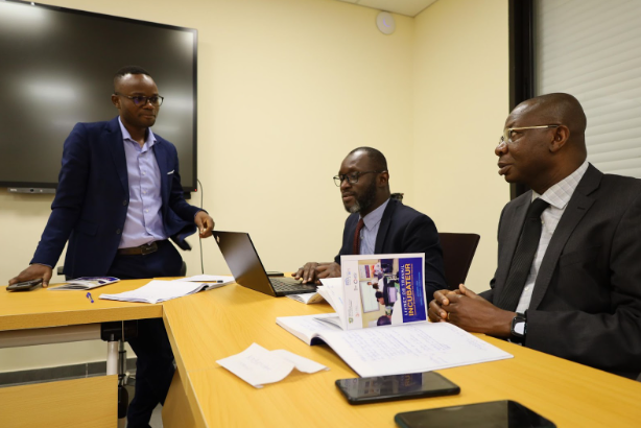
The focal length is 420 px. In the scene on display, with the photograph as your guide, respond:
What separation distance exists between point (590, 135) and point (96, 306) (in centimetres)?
287

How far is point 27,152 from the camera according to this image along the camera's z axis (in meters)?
2.72

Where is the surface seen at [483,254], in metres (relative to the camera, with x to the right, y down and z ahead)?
(1.28, 0.32, 3.32)

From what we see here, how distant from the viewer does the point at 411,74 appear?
4.10 meters

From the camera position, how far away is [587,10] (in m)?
2.68

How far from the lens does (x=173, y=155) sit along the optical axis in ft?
7.49

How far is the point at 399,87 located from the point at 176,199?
2.59 meters

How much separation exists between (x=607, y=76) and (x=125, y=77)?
2.73 metres

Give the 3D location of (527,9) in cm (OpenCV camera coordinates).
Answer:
(150, -148, 307)

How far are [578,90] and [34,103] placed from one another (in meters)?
3.52

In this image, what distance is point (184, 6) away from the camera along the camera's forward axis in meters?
3.21

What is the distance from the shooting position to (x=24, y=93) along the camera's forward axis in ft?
8.94

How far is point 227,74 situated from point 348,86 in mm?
1087

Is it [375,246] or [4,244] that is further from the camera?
[4,244]

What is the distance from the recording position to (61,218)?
72.3 inches

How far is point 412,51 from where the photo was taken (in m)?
4.11

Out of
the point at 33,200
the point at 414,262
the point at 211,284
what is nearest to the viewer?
the point at 414,262

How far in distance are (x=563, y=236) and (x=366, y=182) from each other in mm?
943

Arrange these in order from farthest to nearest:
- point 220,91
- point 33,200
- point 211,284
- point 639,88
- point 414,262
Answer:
point 220,91 > point 33,200 > point 639,88 > point 211,284 > point 414,262

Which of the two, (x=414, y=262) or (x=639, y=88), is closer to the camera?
(x=414, y=262)

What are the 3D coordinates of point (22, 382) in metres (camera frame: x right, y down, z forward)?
(-1.92, 1.09, 2.73)

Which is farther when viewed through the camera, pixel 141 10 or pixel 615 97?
pixel 141 10

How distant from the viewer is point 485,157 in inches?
129
